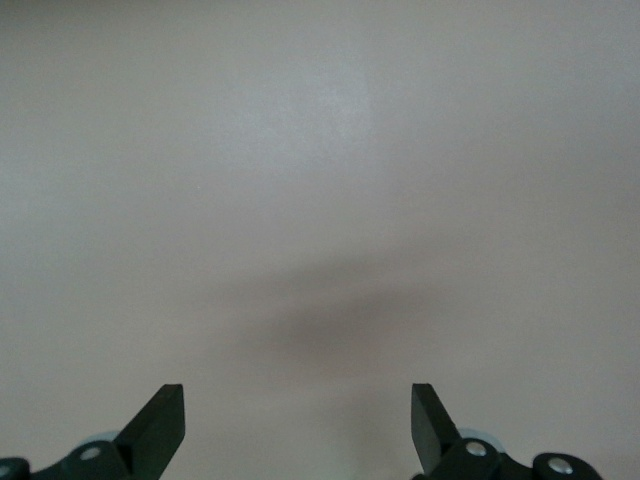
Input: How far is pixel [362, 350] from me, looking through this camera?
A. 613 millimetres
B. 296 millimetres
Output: A
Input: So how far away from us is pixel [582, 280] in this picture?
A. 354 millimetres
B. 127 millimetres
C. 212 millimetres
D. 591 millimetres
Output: D
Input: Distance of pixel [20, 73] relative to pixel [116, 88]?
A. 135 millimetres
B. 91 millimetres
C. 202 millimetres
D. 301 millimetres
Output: A
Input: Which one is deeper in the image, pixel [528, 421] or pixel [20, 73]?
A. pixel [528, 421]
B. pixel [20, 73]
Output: A
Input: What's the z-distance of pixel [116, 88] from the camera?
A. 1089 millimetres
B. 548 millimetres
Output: B
